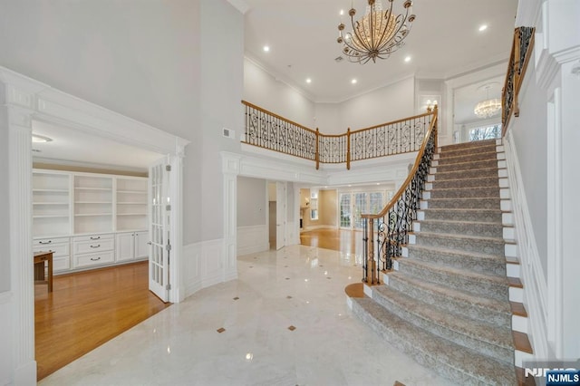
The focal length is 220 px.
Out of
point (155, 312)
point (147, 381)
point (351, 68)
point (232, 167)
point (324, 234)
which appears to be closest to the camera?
point (147, 381)

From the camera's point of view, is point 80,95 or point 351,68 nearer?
point 80,95

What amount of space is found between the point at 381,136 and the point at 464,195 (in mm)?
3968

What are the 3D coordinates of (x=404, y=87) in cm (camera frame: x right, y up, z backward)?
(422, 388, -805)

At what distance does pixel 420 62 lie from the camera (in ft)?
24.2

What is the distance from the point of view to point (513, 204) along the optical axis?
293cm

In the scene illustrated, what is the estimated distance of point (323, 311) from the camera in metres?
3.38

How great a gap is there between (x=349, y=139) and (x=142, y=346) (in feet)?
23.2

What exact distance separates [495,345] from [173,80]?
5.38 m

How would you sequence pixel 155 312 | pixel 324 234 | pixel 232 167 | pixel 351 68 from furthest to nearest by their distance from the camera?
pixel 324 234 → pixel 351 68 → pixel 232 167 → pixel 155 312

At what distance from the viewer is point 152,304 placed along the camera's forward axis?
3.65 m

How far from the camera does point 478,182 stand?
397cm

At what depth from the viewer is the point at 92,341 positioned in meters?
2.69

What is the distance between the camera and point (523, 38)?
8.93 feet

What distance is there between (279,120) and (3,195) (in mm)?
5623

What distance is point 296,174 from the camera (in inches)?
259

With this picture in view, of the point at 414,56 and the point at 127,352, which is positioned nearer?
the point at 127,352

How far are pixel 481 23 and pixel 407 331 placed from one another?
7827 millimetres

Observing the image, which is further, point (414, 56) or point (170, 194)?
point (414, 56)

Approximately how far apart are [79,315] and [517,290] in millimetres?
5624

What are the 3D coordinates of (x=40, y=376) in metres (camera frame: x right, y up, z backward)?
(-2.43, -1.79, -2.13)

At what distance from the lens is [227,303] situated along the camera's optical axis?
367cm

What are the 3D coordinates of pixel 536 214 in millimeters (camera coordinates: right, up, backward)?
(2170, -187, -1924)
